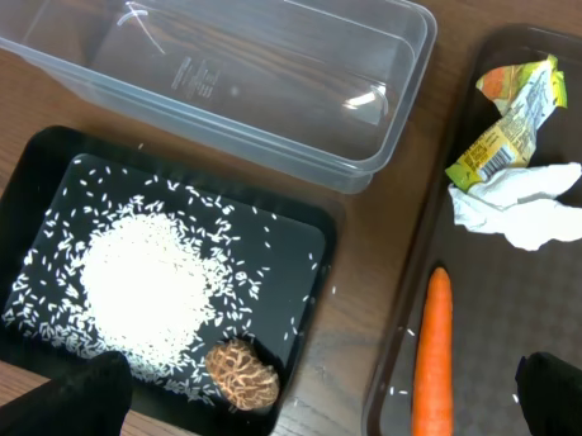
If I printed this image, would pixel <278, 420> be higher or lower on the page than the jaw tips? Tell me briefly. In the image, pixel <278, 420> appears lower than the jaw tips.
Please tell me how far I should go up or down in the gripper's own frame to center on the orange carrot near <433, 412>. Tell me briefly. Approximately 7.2 in down.
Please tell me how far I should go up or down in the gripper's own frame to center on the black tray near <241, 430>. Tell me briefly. Approximately 8.3 in down.
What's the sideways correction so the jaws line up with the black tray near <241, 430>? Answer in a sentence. My estimate is 2.6 in to the left.
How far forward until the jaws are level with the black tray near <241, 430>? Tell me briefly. 5.8 in ahead.
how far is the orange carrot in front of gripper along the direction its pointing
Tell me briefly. Roughly 5.5 in.
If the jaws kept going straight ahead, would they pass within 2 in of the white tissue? No
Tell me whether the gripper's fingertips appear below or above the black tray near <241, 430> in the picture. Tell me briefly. The gripper's fingertips appear above the black tray near <241, 430> in the picture.
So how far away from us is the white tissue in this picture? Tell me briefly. Around 12.9 in.
